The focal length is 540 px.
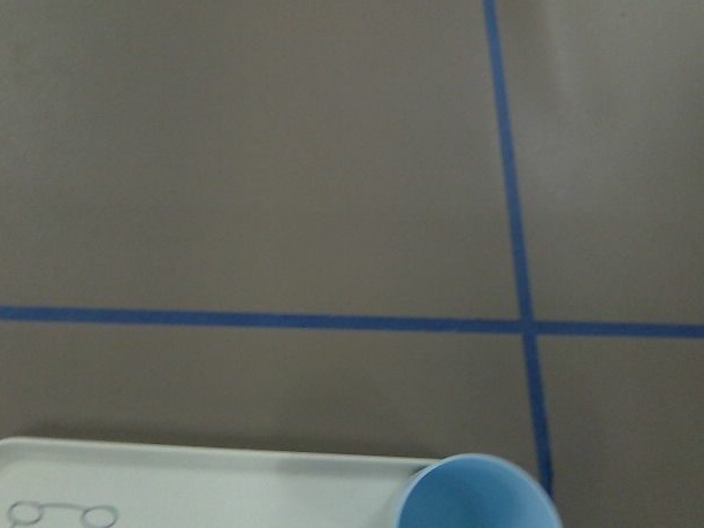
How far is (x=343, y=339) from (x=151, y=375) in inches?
4.79

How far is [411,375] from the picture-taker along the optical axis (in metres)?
0.342

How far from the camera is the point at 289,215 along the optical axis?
37.4cm

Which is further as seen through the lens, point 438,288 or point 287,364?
point 438,288

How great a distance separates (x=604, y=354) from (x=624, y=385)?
0.023m

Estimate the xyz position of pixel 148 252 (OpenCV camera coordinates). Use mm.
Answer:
(-135, -8, 358)

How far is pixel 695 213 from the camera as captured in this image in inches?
15.62

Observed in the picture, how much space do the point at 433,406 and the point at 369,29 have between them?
0.297 m

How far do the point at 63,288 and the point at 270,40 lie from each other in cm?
23.9

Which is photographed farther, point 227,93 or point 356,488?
point 227,93

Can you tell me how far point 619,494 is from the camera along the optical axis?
327mm

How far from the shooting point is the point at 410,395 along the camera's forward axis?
1.109 ft

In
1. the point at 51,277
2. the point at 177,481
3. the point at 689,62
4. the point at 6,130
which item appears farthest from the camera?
the point at 689,62

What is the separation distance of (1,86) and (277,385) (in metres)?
0.299

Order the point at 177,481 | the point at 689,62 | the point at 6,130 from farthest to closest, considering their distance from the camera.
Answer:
the point at 689,62, the point at 6,130, the point at 177,481

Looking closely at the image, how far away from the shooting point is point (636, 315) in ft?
1.203

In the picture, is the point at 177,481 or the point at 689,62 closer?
the point at 177,481

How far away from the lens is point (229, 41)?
0.418 meters

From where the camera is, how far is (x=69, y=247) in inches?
13.97

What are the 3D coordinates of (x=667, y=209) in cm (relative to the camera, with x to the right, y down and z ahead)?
(23.4, -4.0, 39.6)

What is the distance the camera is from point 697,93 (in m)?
0.434

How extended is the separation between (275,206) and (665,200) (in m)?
0.289

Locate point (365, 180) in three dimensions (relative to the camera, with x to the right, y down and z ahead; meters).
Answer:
(0.010, -0.061, 0.387)
